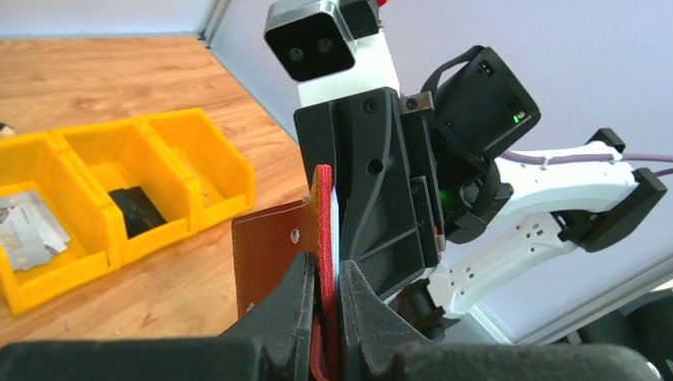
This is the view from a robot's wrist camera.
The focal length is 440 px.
Which would the camera see as farther away: point (480, 154) or point (207, 250)? point (207, 250)
Depth reading at point (150, 286)? approximately 54.4 centimetres
What distance separates point (386, 121) from point (150, 286)? approximately 44.6 centimetres
dist point (207, 250) to point (480, 154)? approximately 45.3 centimetres
Check which of point (575, 42) and point (653, 345) is farther from the camera. point (653, 345)
